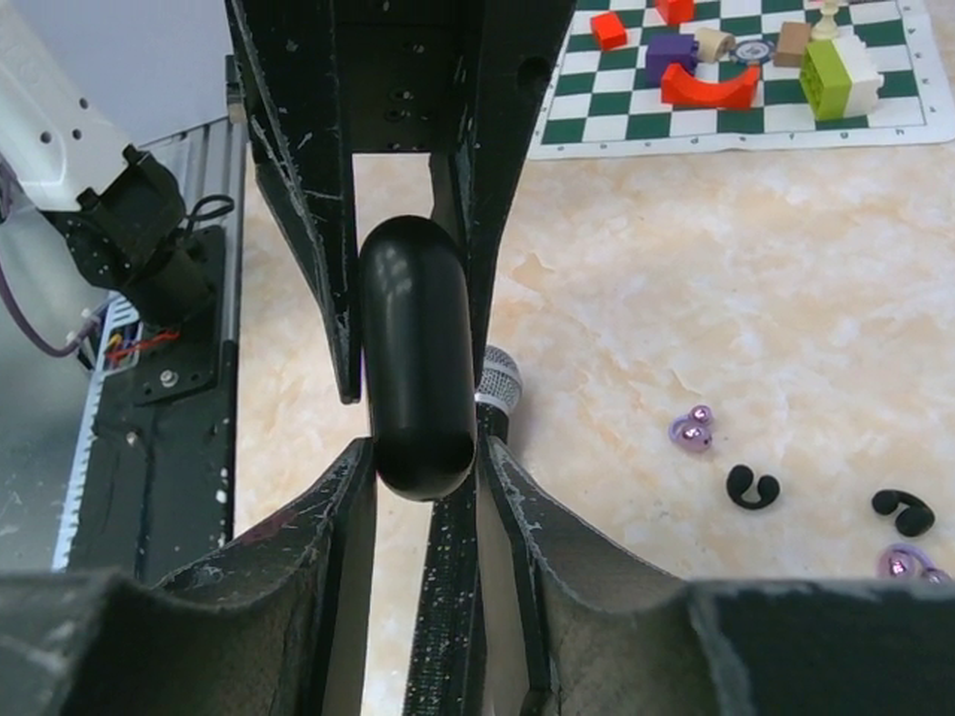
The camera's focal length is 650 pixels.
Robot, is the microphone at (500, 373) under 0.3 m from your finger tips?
yes
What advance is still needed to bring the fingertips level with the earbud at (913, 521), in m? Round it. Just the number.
0.07
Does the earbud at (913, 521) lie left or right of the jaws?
right
